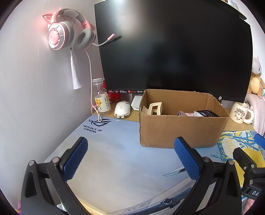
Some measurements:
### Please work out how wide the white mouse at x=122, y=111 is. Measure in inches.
2.4

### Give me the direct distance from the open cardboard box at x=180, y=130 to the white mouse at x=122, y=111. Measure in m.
0.237

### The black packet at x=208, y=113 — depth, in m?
0.199

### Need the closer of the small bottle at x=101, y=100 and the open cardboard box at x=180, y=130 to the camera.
open cardboard box

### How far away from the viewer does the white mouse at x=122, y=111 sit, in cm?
38.7

